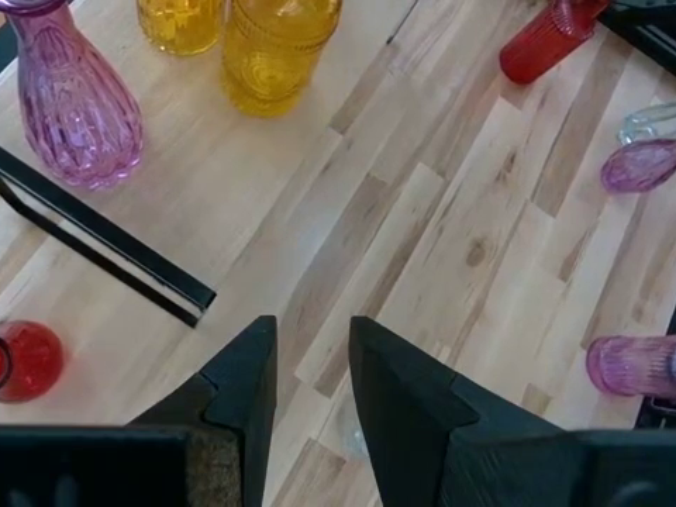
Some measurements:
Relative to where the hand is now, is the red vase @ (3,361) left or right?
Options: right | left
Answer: left
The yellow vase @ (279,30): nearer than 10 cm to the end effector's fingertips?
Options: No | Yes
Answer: No
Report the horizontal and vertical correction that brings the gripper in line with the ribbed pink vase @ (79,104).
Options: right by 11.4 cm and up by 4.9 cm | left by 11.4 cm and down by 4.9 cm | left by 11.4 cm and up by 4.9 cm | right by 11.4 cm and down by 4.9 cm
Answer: left by 11.4 cm and up by 4.9 cm
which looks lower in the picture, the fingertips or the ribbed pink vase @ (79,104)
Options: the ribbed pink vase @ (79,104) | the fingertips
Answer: the fingertips
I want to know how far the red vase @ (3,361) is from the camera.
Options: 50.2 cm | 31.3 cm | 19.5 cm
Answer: 31.3 cm
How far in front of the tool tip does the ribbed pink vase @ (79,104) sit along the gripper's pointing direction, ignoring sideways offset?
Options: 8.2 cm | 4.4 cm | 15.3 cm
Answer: 15.3 cm
